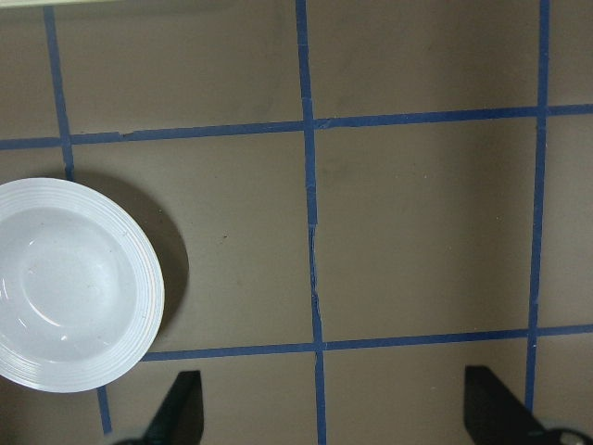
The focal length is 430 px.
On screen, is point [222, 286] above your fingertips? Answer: yes
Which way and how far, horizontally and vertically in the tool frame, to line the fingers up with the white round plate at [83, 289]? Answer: left 23.9 cm / down 4.6 cm
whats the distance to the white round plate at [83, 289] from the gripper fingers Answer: 37.9 cm
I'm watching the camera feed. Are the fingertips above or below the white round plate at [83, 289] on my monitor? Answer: below
